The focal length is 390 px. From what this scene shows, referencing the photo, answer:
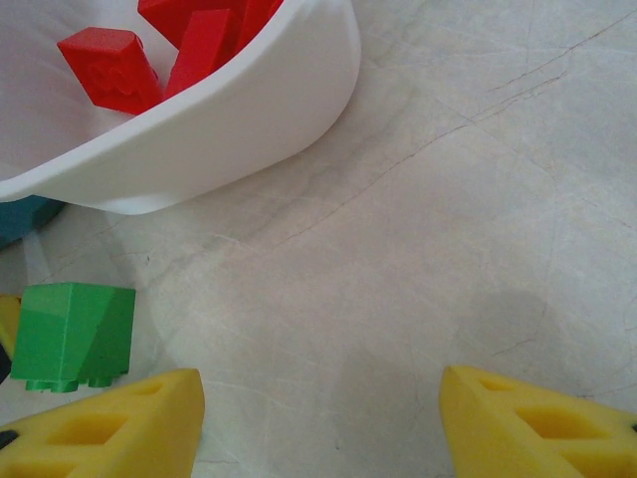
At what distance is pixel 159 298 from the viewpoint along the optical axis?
17.6 cm

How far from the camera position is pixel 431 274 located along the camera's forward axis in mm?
130

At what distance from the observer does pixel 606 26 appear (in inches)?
4.86

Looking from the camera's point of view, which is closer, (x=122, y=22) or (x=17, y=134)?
(x=17, y=134)

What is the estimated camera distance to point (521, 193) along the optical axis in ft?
0.41

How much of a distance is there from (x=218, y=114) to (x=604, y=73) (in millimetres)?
119

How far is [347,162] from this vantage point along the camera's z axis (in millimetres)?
151

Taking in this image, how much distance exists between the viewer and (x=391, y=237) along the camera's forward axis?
138 millimetres

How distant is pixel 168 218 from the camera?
0.602 feet

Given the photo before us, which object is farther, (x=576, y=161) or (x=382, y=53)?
(x=382, y=53)

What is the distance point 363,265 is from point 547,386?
0.216 feet

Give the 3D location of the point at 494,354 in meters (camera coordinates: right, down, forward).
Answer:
(0.054, 0.034, 0.117)

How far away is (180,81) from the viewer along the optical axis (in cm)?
14.7

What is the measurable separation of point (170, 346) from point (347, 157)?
10.9 centimetres

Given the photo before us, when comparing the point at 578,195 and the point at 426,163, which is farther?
the point at 426,163

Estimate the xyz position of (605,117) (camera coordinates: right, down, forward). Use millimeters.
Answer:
(89, -38, 118)

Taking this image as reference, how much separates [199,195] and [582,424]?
0.519 ft
